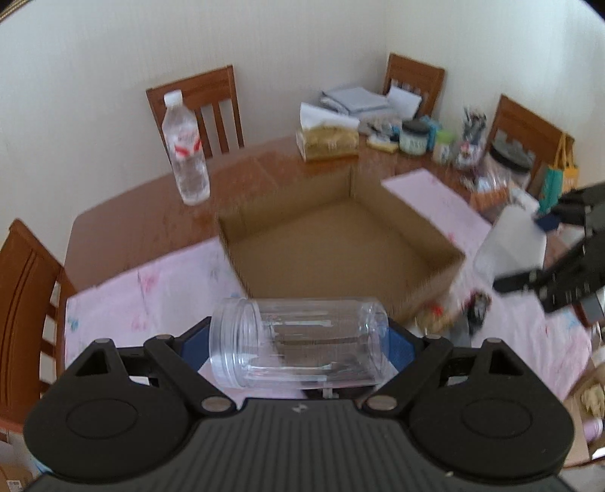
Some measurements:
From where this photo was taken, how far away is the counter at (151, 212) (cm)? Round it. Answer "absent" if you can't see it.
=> The counter at (151, 212) sits about 52 cm away.
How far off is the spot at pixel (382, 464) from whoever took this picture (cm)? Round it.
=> I'd say 4 cm.
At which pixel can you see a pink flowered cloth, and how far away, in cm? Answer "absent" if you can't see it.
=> (143, 291), 38 cm
